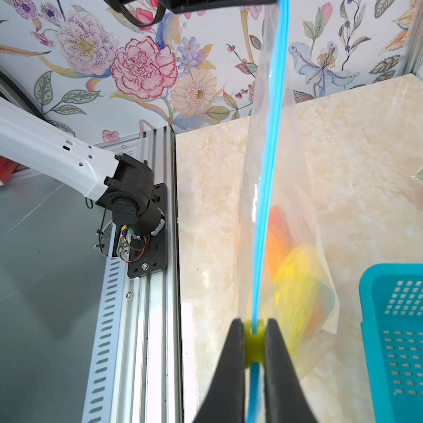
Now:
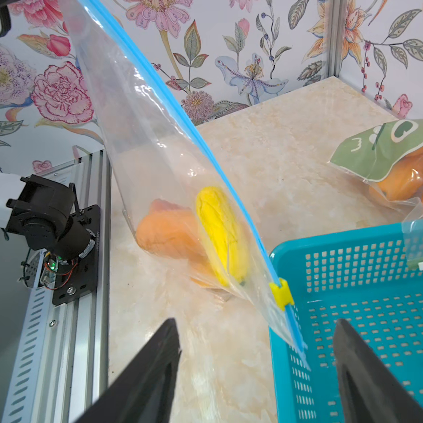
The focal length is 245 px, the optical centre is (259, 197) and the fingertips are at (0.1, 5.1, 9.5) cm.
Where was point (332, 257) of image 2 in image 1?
out of view
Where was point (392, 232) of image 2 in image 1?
out of view
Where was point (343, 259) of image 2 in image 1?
out of view
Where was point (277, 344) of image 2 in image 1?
[376, 373]
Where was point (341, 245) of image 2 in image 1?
out of view
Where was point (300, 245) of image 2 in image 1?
[396, 271]
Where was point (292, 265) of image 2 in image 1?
[382, 288]
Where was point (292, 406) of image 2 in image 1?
out of view
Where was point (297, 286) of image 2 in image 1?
[379, 307]
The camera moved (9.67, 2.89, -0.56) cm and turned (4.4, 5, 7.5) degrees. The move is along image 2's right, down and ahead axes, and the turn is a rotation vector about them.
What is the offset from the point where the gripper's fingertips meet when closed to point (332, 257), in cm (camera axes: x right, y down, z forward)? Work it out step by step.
In image 1: out of view, so can't triangulate
Depth ≈ 31.4 cm
Right of the camera ≈ 9.4 cm
Down from the camera ≈ 7.2 cm
From the fingertips = (right, down, depth) - fingertips = (9.4, 7.2, 31.4) - (0.1, 5.1, 9.5) = (9.3, 2.1, 21.9) cm
If I closed now, would that point be between the fingertips? no
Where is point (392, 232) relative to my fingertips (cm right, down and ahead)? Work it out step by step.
In image 1: out of view, so can't triangulate
Depth ≈ 29.6 cm
Right of the camera ≈ 16.1 cm
Down from the camera ≈ 4.0 cm
From the fingertips = (right, down, depth) - fingertips = (16.1, 4.0, 29.6) - (0.1, 5.1, 9.5) = (16.0, -1.1, 20.1) cm
If I closed now, would that point be between the fingertips? no
